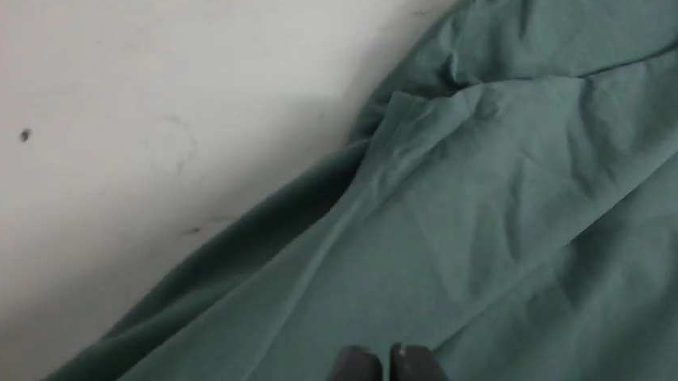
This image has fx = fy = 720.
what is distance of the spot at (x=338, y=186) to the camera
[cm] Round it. Looks like 31 cm.
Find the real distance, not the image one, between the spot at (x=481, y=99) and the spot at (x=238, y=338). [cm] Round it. 16 cm
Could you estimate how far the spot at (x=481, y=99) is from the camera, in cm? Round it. Its depth is about 34 cm.
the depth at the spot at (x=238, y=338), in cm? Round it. Roughly 27 cm from the viewpoint.
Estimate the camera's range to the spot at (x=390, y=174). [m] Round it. Estimated at 0.32 m.
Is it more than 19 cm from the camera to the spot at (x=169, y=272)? yes
